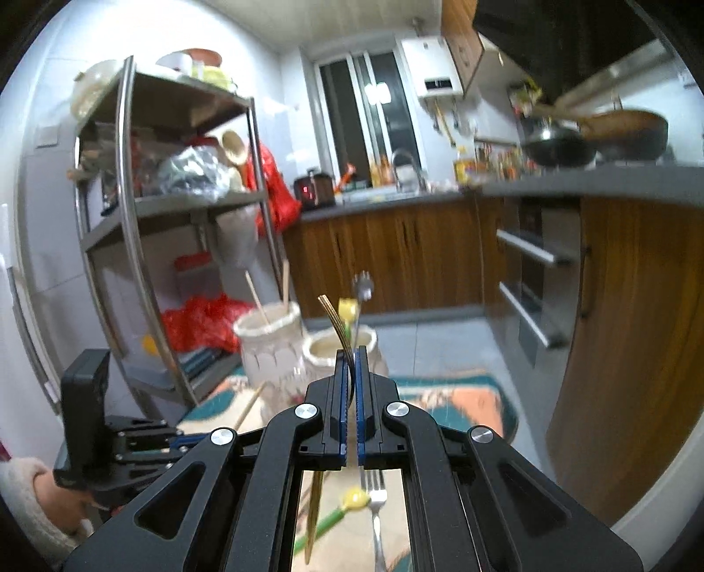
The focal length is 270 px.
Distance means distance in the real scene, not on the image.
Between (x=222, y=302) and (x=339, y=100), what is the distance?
2.07 m

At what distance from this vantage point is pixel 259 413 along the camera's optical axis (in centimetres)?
35.6

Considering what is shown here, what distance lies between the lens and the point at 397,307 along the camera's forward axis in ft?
5.51

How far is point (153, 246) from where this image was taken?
76.7cm

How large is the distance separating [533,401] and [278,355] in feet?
2.72

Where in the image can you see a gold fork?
(337, 321)

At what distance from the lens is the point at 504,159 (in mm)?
1392

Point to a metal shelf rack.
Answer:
[176, 211]

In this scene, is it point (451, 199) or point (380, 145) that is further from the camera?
point (380, 145)

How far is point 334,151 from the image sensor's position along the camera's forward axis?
2.10 metres

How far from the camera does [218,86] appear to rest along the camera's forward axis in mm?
591

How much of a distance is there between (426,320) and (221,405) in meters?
1.45

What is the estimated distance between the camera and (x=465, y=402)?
304 mm

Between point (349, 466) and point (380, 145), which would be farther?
point (380, 145)

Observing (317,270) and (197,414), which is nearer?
(197,414)

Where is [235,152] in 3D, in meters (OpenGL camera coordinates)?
(-0.610, 0.721, -1.184)

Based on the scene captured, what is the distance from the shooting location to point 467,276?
150.8cm

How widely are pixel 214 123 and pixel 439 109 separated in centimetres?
161.3

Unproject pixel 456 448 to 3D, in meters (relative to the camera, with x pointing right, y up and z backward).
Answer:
(0.030, -0.046, -0.065)
